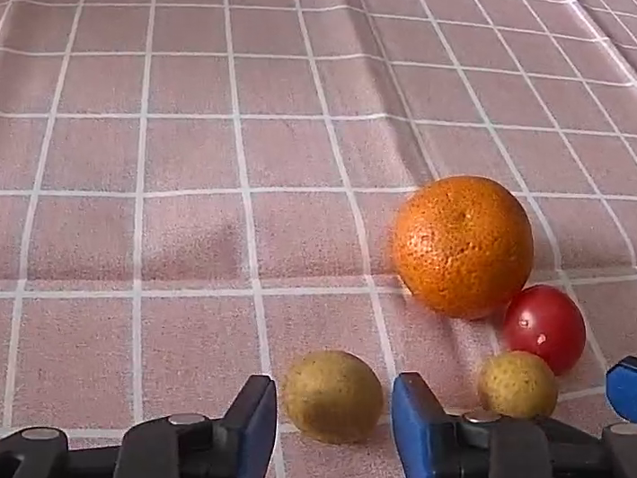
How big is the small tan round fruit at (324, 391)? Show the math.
Actual span ≈ 2.8 cm
Endpoints: (288, 371), (377, 422)
Span in pixels = √((377 − 288)² + (422 − 371)²) = 103 px
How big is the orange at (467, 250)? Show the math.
Actual span ≈ 4.5 cm
Endpoints: (422, 187), (505, 304)
Span in pixels = √((505 − 422)² + (304 − 187)²) = 143 px
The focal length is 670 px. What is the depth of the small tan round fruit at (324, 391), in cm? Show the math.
Distance from the camera = focal length × actual span ÷ span in pixels = 670 × 2.8 ÷ 103 = 18.2 cm
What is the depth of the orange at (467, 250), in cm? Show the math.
Distance from the camera = focal length × actual span ÷ span in pixels = 670 × 4.5 ÷ 143 = 21.1 cm
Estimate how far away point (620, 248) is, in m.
0.259
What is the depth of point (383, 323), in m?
0.215
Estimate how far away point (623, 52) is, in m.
0.385
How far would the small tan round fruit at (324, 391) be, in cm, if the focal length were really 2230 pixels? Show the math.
Distance from the camera = focal length × actual span ÷ span in pixels = 2230 × 2.8 ÷ 103 = 60.6 cm
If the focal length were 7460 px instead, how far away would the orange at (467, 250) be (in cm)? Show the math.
Distance from the camera = focal length × actual span ÷ span in pixels = 7460 × 4.5 ÷ 143 = 234.8 cm
